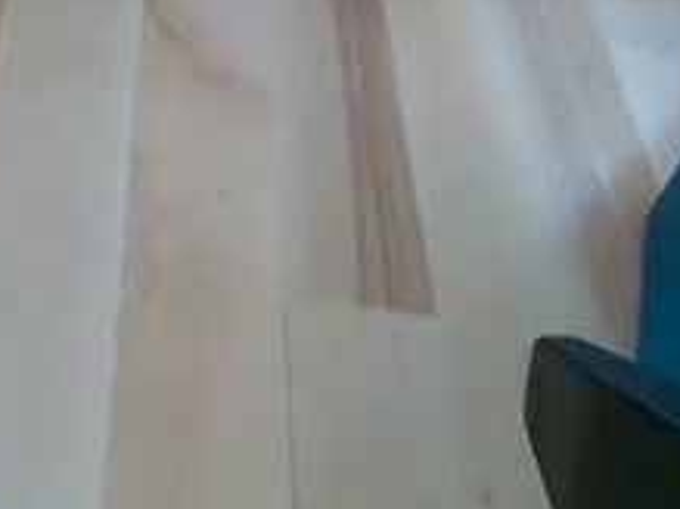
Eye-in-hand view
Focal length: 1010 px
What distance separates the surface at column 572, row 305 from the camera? Approx. 30.6 centimetres.
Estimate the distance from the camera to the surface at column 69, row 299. Approx. 24.5 centimetres.
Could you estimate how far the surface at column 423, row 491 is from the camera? Approx. 25.0 centimetres.
